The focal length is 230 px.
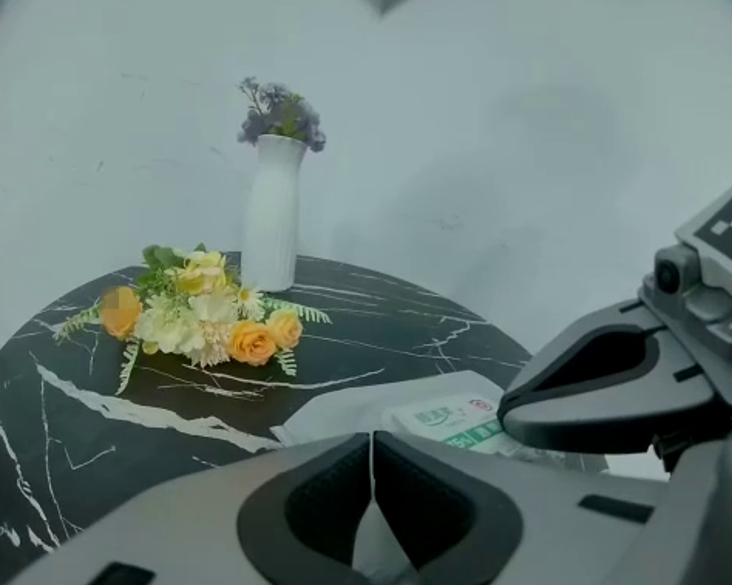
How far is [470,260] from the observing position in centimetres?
53.3

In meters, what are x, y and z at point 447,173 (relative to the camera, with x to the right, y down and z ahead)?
(0.198, -0.301, 0.542)

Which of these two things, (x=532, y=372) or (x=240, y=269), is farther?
(x=240, y=269)

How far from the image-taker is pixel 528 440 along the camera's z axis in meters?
0.088

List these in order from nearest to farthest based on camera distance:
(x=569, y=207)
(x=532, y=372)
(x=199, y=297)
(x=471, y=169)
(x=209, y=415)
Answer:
(x=532, y=372) → (x=209, y=415) → (x=199, y=297) → (x=569, y=207) → (x=471, y=169)

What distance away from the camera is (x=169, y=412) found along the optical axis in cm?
12.7

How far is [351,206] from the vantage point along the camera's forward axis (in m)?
0.726

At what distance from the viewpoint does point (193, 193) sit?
0.429 m

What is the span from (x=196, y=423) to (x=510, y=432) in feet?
0.671

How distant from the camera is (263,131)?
0.295 meters

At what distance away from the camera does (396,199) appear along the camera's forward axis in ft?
2.076

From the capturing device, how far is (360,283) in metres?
0.512

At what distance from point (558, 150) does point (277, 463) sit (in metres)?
0.663

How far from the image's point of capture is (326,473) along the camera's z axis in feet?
0.207

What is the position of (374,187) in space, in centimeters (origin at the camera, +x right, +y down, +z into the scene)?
(2.4, -31.1, 66.9)

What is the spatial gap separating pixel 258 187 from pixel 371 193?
0.419 m

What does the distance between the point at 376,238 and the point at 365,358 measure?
1.602ft

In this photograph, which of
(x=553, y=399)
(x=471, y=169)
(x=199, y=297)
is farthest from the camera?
(x=471, y=169)

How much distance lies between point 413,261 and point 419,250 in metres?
0.034

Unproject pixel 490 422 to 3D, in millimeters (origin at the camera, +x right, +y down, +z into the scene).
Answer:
(76, 77, 117)

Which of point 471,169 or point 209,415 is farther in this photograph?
point 471,169

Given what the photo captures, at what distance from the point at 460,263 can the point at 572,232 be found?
26.0 cm
